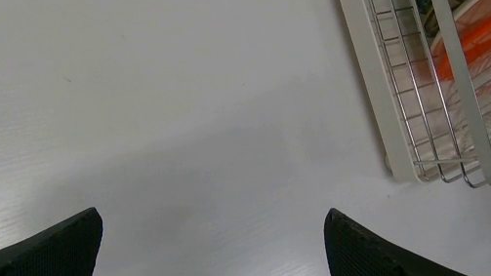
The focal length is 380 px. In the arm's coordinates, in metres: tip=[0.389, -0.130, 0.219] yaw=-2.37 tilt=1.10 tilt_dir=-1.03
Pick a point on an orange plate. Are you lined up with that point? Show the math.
Orange plate: pixel (489, 31)
Spot straight below the gripper: (124, 224)
Error right in the image ≈ 0.314 m
Error up in the image ≈ 0.188 m
Image right, in the arm's axes = (cos(yaw), sin(yaw)) = (cos(-2.37), sin(-2.37)) = (-0.717, -0.697)
Image up, in the arm's axes = (-sin(yaw), cos(yaw)) = (0.697, -0.717)
Move = error right × image right + error up × image up = 0.314 × (-0.717, -0.697) + 0.188 × (0.697, -0.717) = (-0.094, -0.354) m
Goal = tip + move = (0.389, -0.130) + (-0.094, -0.354) = (0.295, -0.484) m
Length of the move = √((-0.094)² + (-0.354)²) = 0.366 m
Lined up (within 0.02 m)? 0.366 ≥ 0.02, so no
